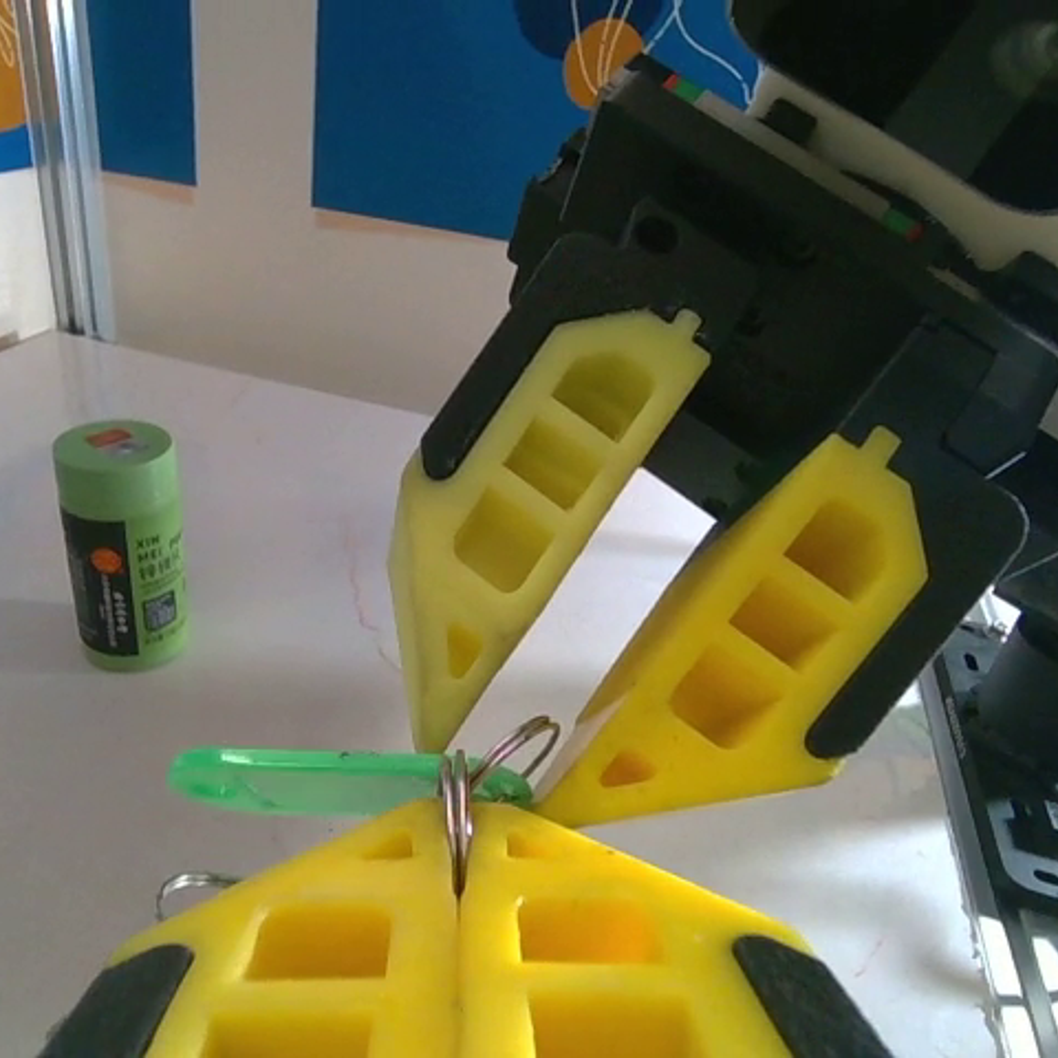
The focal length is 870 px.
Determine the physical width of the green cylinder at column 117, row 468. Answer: 4.8 cm
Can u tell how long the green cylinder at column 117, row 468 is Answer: 11.5 cm
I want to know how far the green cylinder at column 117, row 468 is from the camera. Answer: 35.3 cm
